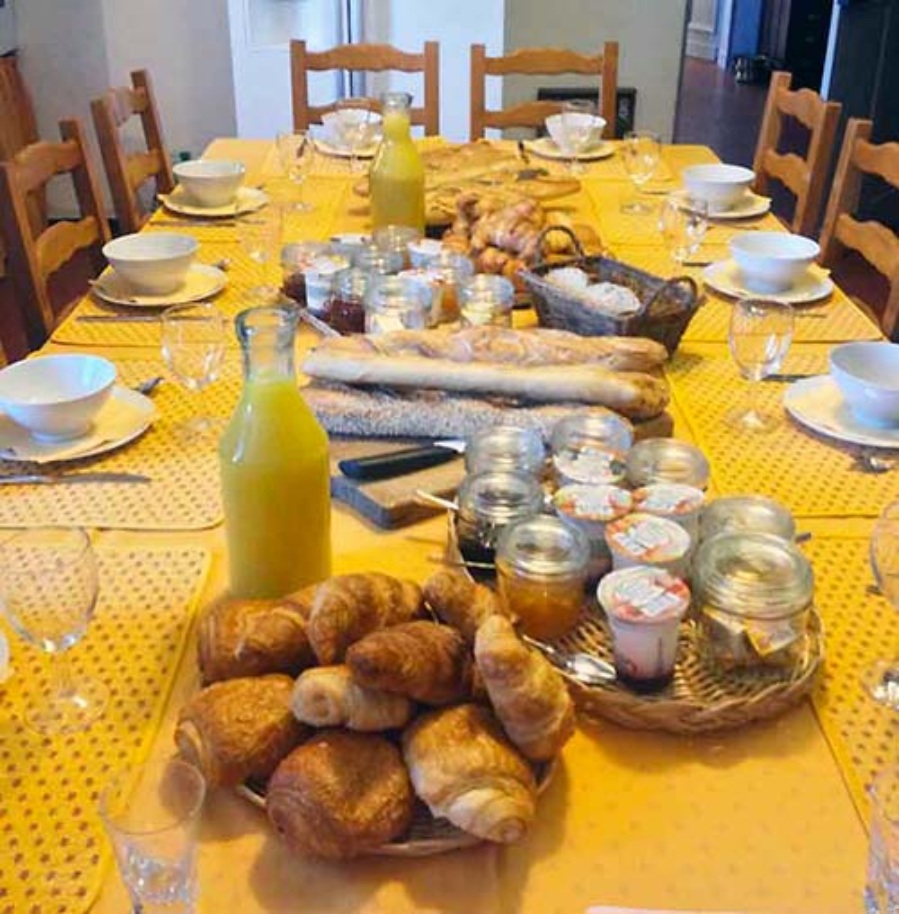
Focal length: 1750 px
Operator: How far back from the lens is the glass bottle of orange juice at (274, 466)?
Robot: Approximately 1.56 meters.
Operator: Report the depth value at the glass jar with lid at (752, 601).
Robot: Approximately 1.49 meters.
Operator: Can you estimate how far the wicker basket at (603, 268) is from the wicker tray at (691, 681)?
Robot: Approximately 0.89 meters.
Operator: How far is the wicker basket at (603, 268) from where the picture was taken?
Robot: Approximately 2.29 meters.
Operator: distance from camera to the spot at (31, 171)?
Robot: Approximately 2.63 meters.
Operator: Depth to the white plate at (182, 295), please.
Robot: Approximately 2.42 meters.
